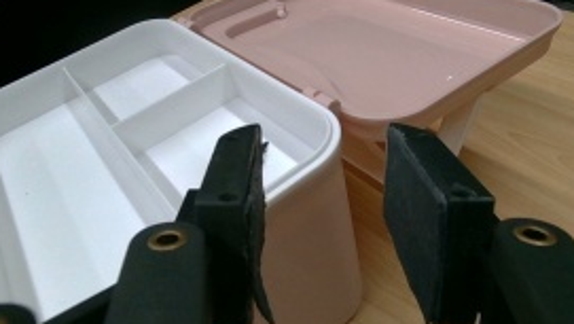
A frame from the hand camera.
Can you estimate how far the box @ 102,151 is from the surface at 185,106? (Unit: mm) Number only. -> 55
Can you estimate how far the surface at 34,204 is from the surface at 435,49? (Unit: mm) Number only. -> 260
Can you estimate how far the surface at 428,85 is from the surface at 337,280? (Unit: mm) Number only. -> 126
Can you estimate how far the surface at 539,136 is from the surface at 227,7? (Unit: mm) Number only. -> 260
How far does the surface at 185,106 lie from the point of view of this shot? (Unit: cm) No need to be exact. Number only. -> 26
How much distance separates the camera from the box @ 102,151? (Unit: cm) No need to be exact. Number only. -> 26
